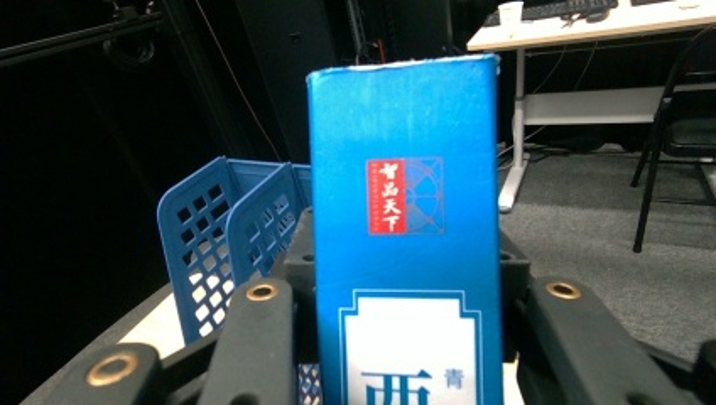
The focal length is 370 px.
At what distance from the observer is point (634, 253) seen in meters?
1.353

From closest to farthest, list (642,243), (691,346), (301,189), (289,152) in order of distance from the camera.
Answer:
(301,189) → (691,346) → (642,243) → (289,152)

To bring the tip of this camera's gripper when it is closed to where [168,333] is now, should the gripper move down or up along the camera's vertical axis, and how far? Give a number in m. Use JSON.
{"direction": "down", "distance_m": 0.191}

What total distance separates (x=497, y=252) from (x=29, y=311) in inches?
59.60

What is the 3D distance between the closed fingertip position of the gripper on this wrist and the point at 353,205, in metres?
0.046

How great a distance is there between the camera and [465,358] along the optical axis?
0.067 metres

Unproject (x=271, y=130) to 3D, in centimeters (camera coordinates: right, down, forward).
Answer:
(-39.8, -32.9, 169.1)

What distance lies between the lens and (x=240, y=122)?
157.8 cm

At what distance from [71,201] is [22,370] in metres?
0.538

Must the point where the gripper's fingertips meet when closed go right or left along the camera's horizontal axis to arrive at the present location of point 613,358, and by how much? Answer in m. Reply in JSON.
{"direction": "right", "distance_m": 0.029}

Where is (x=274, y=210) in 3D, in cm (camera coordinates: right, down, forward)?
(-6.7, 0.6, 29.9)

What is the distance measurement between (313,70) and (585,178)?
139.7cm

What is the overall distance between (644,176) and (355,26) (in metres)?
1.557

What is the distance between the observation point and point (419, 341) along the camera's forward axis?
6.8 cm

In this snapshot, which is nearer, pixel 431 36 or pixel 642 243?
pixel 642 243

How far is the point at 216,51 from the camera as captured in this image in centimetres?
142.4

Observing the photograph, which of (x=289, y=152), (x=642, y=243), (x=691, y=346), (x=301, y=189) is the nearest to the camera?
(x=301, y=189)

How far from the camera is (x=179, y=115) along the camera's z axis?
4.710 ft

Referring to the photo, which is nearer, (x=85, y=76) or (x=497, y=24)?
(x=85, y=76)

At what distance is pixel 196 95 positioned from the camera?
142.7 cm

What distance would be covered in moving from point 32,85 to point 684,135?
195.2 centimetres

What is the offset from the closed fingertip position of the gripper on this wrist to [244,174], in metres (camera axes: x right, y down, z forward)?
(-0.117, -0.033, 0.239)

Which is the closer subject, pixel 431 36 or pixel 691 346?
pixel 691 346

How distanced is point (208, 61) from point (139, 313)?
3.258ft

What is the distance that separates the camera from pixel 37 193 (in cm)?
109.4

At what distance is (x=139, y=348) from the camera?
0.059 metres

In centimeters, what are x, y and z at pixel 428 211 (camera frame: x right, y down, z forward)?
(1.3, 0.2, 6.6)
